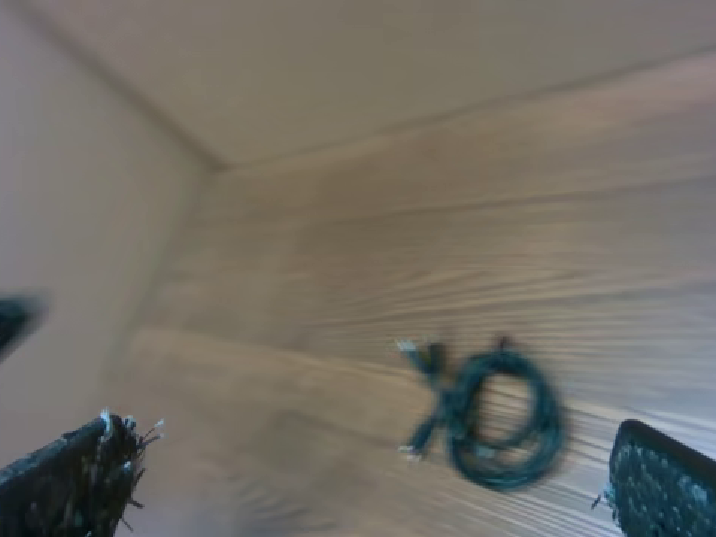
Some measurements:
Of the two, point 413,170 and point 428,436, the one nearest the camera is point 428,436.
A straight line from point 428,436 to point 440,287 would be 164 mm long.
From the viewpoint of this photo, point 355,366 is 568 mm away.
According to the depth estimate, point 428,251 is 585 mm from the camera.
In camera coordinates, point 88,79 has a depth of 922 mm.
